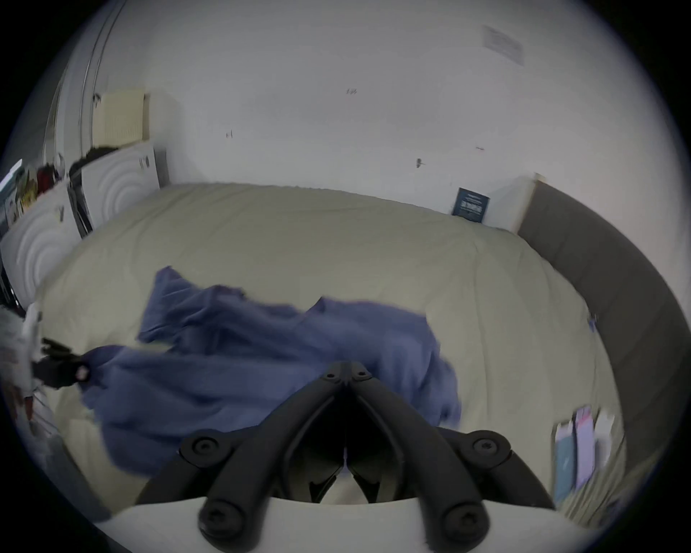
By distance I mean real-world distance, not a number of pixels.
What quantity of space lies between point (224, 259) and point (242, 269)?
0.206 ft

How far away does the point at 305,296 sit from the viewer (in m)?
0.326

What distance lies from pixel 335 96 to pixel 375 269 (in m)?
0.822

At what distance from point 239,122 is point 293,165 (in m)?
0.411

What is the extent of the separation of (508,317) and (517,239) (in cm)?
58.0

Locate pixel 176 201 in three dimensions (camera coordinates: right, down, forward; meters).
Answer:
(-0.737, -0.331, 0.653)

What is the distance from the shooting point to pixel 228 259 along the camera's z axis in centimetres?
37.5

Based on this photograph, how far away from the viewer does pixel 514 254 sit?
546 millimetres

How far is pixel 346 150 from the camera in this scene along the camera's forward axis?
2.663 ft

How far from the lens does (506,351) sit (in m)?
0.266

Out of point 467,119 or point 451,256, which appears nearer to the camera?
point 451,256

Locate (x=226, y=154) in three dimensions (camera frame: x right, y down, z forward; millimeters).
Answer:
(-658, -679, 877)

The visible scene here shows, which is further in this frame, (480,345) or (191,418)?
(480,345)

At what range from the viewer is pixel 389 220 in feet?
2.003

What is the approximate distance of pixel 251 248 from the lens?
41.4 cm

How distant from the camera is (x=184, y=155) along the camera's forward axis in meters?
0.889

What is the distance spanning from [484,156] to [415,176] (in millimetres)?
362

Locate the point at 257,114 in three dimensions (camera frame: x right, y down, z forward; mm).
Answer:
(-435, -799, 738)

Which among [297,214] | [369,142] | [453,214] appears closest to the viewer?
[297,214]

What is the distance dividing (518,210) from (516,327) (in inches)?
33.96

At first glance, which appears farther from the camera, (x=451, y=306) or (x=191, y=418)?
(x=451, y=306)

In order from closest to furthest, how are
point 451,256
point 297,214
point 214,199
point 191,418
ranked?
point 191,418 < point 451,256 < point 297,214 < point 214,199

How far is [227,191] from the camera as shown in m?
0.750
